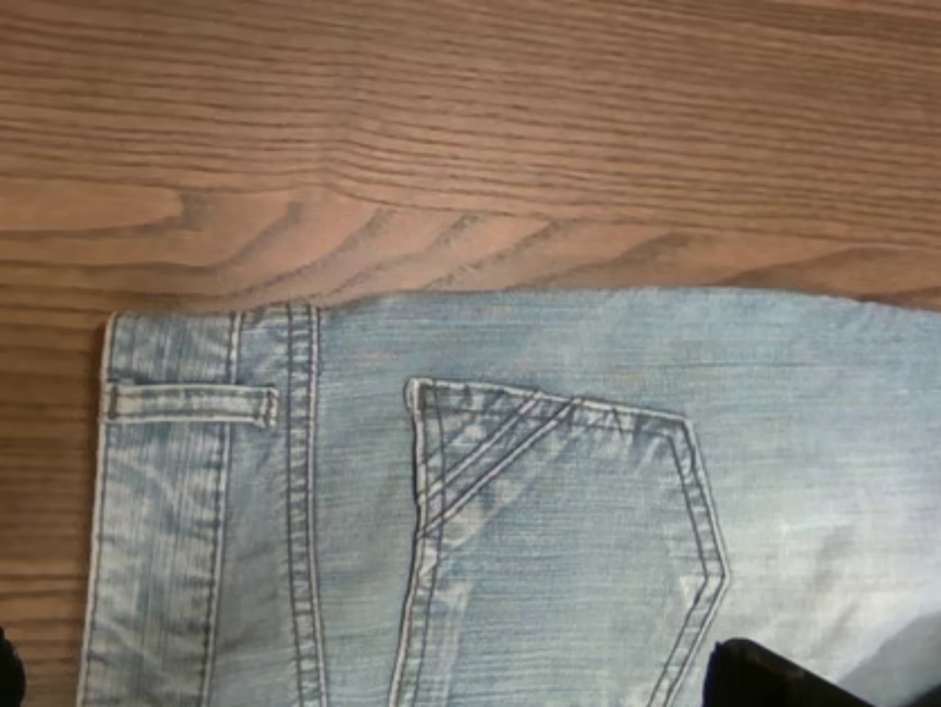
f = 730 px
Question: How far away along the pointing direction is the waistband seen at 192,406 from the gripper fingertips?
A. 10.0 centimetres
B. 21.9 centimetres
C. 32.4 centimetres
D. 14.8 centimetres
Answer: D

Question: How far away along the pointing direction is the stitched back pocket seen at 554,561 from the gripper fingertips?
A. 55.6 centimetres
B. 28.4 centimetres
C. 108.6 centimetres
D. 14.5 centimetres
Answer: D

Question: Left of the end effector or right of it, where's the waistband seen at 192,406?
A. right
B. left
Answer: B

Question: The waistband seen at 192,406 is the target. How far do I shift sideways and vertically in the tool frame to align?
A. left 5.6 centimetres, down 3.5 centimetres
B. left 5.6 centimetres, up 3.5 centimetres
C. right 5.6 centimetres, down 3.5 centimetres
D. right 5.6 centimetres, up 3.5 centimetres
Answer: A

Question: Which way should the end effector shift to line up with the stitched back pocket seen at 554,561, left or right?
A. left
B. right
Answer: B

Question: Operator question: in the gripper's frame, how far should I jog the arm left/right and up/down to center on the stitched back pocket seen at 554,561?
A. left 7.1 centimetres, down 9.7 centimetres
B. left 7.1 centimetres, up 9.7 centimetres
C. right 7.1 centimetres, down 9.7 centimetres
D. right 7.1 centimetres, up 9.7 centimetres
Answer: C

